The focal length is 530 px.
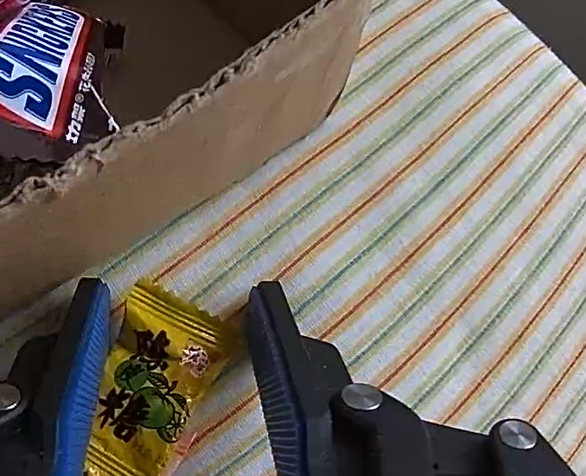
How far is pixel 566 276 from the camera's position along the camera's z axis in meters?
0.143

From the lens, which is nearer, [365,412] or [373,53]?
[365,412]

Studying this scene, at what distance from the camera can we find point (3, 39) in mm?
83

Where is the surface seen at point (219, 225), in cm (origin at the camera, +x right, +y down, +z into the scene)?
(-1.9, -0.3, 13.5)

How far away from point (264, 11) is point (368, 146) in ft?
0.157

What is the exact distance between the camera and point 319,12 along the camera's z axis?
3.21 inches

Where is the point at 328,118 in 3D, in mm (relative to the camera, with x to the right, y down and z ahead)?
(10, -33, 149)

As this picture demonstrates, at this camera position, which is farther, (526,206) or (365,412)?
(526,206)

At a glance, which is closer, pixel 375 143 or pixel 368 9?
pixel 368 9

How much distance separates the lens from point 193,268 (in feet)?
0.427

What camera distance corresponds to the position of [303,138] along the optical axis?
14.7 cm

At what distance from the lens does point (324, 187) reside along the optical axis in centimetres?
14.3

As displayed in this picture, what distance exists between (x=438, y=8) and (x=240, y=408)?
0.475 ft

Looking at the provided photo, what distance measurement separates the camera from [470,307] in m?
0.137

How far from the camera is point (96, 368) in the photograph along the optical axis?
95 millimetres

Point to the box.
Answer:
(15,300)

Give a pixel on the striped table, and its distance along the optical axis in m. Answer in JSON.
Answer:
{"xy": [473, 222], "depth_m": 0.145}

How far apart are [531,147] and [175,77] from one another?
113 millimetres

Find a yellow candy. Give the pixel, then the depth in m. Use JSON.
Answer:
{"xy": [157, 386], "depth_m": 0.110}

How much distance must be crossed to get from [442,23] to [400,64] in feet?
0.091
